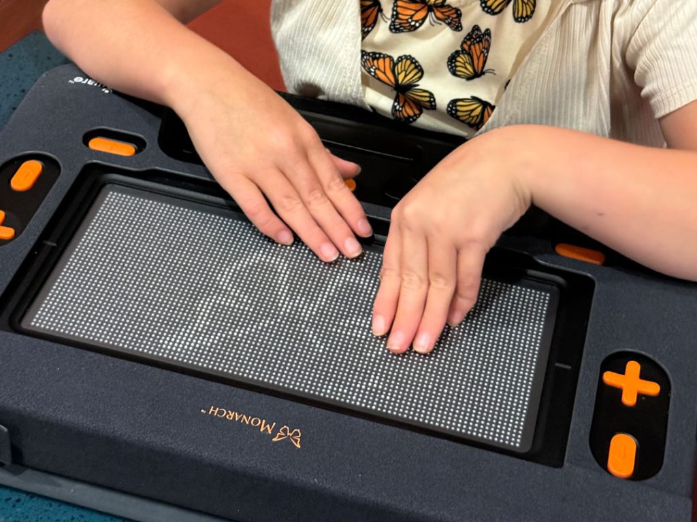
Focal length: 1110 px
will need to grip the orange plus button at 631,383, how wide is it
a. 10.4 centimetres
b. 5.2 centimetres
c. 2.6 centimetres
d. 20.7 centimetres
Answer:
c. 2.6 centimetres
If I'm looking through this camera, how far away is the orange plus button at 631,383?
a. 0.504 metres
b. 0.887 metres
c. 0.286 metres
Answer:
a. 0.504 metres
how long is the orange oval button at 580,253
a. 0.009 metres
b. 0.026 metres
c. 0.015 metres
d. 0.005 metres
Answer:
b. 0.026 metres
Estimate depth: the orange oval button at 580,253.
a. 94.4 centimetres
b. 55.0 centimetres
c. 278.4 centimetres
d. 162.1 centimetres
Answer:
b. 55.0 centimetres
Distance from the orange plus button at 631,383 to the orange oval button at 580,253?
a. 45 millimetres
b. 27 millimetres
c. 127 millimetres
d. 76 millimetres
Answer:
d. 76 millimetres
